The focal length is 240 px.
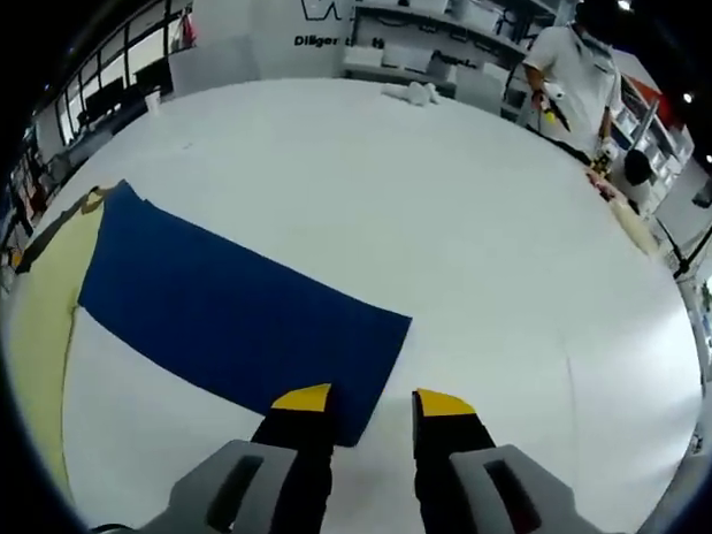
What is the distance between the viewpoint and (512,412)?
11.6cm

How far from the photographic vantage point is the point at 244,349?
0.425ft

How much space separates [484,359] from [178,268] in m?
0.237

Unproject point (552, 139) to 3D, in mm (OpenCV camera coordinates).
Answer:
(792, -541, 650)

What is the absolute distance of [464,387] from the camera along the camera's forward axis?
12.8 cm

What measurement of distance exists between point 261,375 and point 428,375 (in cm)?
9.9

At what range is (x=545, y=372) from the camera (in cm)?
13.3

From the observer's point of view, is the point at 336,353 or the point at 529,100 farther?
the point at 529,100

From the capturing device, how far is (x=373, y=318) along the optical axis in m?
0.148

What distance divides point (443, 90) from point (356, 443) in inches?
86.11

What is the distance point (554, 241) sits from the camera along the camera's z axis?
0.231 metres

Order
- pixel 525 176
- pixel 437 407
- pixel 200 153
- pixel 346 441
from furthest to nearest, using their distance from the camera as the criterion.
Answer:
pixel 525 176, pixel 200 153, pixel 346 441, pixel 437 407

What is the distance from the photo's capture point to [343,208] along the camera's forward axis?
214 mm

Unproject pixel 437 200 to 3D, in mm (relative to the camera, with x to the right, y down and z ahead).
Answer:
(84, -70, 238)

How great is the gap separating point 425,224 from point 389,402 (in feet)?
0.500

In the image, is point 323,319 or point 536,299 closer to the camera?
point 323,319

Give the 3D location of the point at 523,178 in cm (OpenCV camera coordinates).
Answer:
(28.3, -15.5, 32.4)

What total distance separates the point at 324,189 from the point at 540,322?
0.767 ft

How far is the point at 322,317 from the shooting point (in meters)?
0.146

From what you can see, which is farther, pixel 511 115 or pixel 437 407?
pixel 511 115

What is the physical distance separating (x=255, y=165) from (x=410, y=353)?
0.257m

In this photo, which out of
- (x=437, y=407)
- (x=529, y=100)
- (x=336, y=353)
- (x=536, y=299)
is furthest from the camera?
(x=529, y=100)

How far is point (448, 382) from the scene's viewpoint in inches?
5.13
